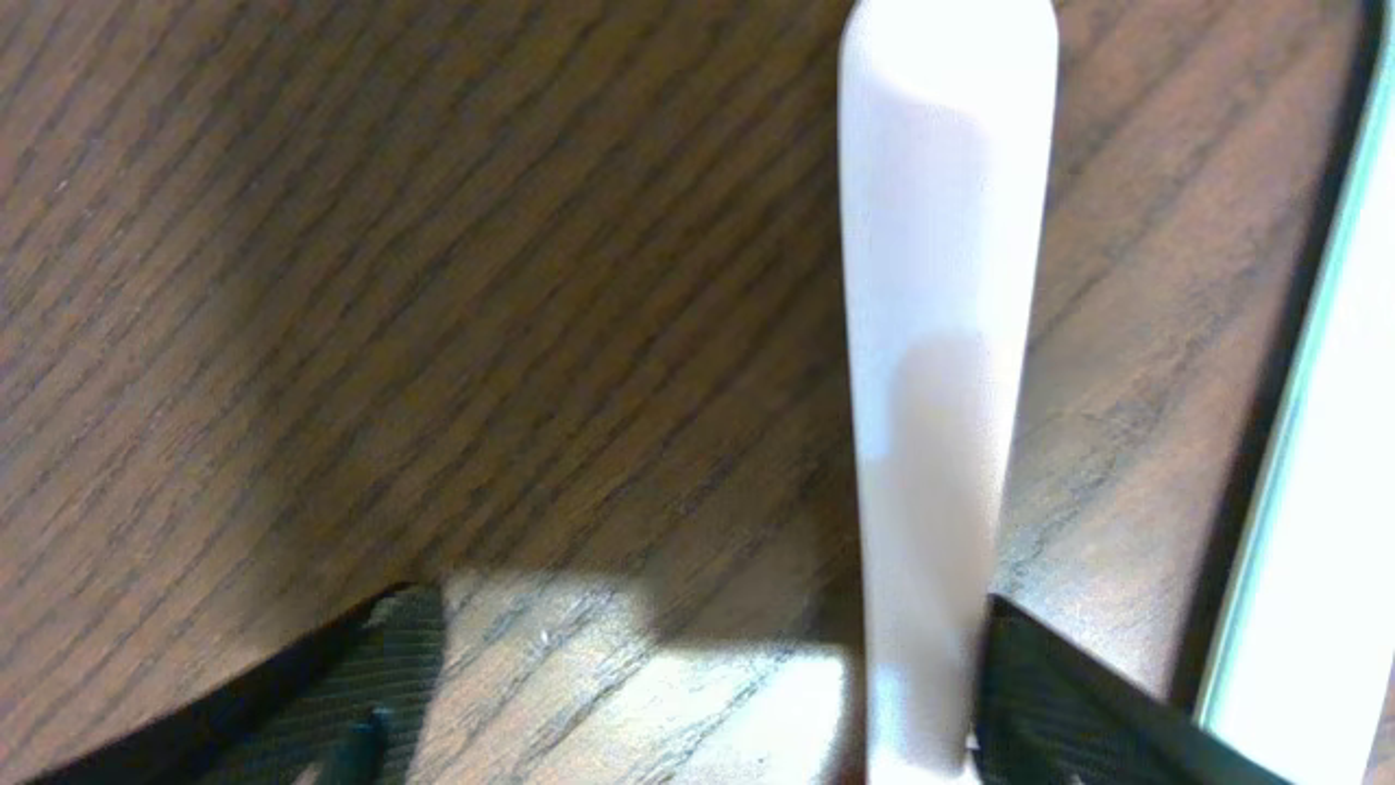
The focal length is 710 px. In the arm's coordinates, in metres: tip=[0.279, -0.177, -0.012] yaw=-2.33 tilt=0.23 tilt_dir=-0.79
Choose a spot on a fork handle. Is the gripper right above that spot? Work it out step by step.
Fork handle: pixel (938, 328)
Where the gripper would land: (689, 640)
Gap right in the picture ≈ 0.029 m
Gap up in the picture ≈ 0.044 m
Picture right, in the arm's axes = (cos(yaw), sin(yaw)) = (cos(-2.33), sin(-2.33)) = (-0.688, -0.725)
Picture up, in the arm's axes = (-sin(yaw), cos(yaw)) = (0.725, -0.688)
Move = gap right × picture right + gap up × picture up = 0.029 × (-0.688, -0.725) + 0.044 × (0.725, -0.688) = (0.012, -0.051) m
Target = tip + move = (0.279, -0.177) + (0.012, -0.051) = (0.291, -0.228) m
Distance to move = √(0.012² + (-0.051)²) = 0.052 m
Lined up (within 0.02 m)? 0.052 ≥ 0.02, so no
